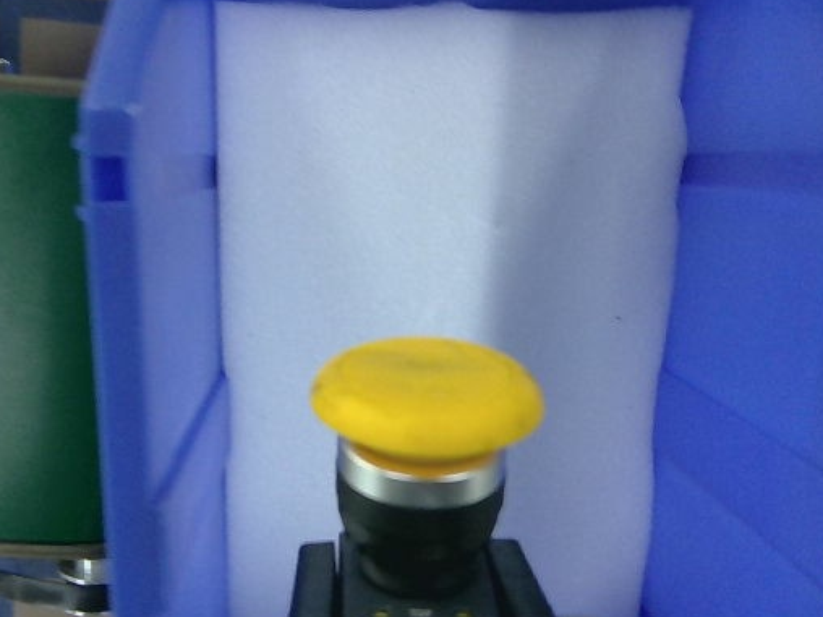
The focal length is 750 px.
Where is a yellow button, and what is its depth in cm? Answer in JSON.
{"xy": [420, 400], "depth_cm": 13.0}
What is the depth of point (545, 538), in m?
0.332
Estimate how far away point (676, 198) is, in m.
0.305
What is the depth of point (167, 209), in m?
0.223
